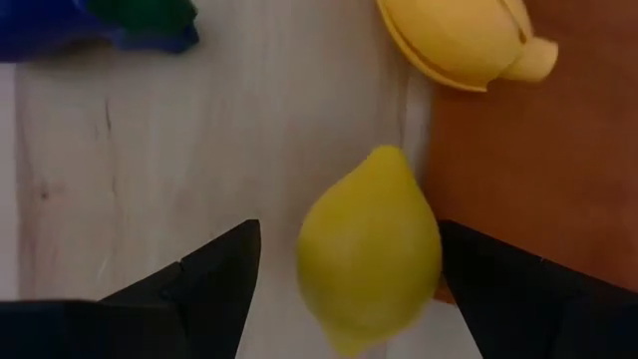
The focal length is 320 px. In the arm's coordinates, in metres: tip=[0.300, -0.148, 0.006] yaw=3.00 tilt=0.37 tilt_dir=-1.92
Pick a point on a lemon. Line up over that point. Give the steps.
Lemon: at (368, 244)
Spot straight below the gripper: (351, 239)
Offset right in the picture ≈ 0.001 m
Offset up in the picture ≈ 0.002 m
Picture right, in the arm's axes = (cos(yaw), sin(yaw)) = (cos(3.00), sin(3.00)) = (-0.990, 0.141)
Picture up, in the arm's axes = (-sin(yaw), cos(yaw)) = (-0.141, -0.990)
Move = offset right * picture right + offset up * picture up = 0.001 * (-0.990, 0.141) + 0.002 * (-0.141, -0.990) = (-0.001, -0.002) m
New position = tip + move = (0.300, -0.148) + (-0.001, -0.002) = (0.299, -0.150) m
Length of the move = sqrt((-0.001)^2 + (-0.002)^2) = 0.002 m
Lined up already (within 0.02 m)? 0.002 < 0.02, so yes
